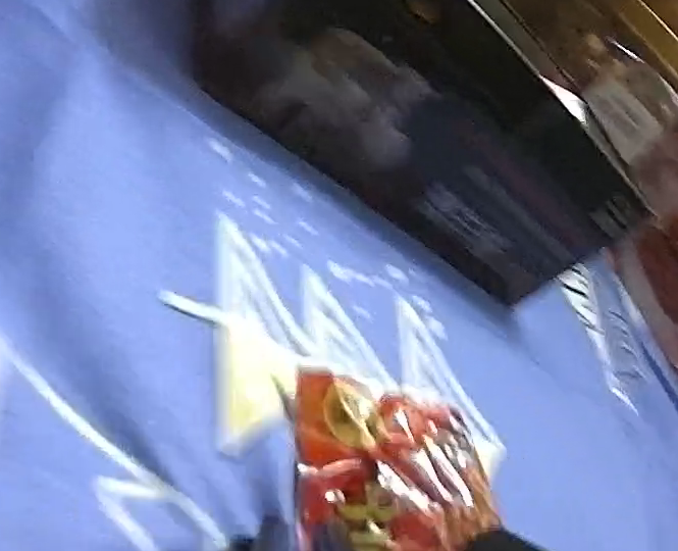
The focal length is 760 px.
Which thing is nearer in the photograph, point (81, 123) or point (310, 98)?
point (81, 123)

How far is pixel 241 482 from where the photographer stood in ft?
0.520

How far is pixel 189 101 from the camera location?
228 millimetres

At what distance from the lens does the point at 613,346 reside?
0.442 metres

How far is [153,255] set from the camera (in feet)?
0.576

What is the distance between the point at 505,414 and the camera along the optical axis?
0.926 ft

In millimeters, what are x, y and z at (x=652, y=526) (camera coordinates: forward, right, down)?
(349, 162, 124)

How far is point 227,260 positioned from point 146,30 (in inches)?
3.44

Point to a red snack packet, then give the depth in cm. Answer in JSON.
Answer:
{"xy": [387, 477], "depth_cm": 18.2}

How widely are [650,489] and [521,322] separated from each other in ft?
0.403

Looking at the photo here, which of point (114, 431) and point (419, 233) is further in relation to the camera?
point (419, 233)

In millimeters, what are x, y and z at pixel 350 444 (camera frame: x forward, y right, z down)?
(185, 3, 42)

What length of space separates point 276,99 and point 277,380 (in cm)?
10.4

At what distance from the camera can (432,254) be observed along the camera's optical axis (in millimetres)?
314

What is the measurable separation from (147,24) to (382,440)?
0.489 ft

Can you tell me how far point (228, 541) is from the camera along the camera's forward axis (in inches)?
5.74

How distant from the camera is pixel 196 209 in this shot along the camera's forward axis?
0.198 metres

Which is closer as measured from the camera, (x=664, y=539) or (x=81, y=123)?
(x=81, y=123)
